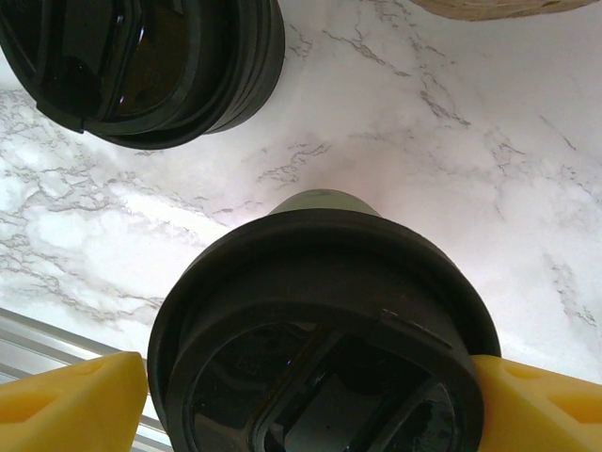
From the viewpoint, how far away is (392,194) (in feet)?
0.657

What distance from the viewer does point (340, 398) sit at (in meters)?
0.078

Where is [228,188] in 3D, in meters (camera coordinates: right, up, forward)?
(-0.041, 0.023, 0.208)

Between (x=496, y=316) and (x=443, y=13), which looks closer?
(x=443, y=13)

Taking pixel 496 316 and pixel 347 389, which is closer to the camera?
pixel 347 389

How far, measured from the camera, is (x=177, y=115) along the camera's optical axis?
119mm

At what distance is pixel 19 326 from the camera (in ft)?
0.832

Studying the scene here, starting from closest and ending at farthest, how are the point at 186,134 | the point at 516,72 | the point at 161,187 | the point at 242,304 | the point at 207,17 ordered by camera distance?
the point at 242,304 → the point at 207,17 → the point at 186,134 → the point at 516,72 → the point at 161,187

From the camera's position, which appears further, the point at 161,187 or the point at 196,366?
the point at 161,187

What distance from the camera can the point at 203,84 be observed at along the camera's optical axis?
0.116 metres

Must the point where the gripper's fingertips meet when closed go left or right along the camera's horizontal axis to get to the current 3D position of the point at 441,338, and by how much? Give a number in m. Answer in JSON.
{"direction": "right", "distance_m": 0.027}

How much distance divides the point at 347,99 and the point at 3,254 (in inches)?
9.32

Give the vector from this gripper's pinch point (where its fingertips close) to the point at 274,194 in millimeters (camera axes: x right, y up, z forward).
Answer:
(-15, 55, 114)

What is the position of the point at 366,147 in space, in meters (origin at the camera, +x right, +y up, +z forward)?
(0.034, 0.043, 0.194)

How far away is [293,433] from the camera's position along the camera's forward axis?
0.082 metres

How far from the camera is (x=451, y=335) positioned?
75 millimetres

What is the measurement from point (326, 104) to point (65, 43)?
11.6cm

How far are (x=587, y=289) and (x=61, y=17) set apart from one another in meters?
0.268

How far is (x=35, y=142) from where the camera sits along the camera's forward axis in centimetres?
21.2

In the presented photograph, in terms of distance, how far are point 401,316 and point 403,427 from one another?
0.089 ft

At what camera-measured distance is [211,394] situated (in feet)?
0.262

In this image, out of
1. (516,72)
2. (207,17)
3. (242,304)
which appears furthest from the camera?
(516,72)

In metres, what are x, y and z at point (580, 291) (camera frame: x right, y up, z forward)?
(0.157, -0.035, 0.206)

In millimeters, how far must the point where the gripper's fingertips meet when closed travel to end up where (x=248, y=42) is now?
99

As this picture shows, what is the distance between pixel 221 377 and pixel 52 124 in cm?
20.1

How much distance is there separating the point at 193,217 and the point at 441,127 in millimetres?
145

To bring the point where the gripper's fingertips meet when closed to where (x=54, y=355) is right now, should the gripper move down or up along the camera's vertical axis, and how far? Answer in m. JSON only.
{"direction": "down", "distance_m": 0.053}
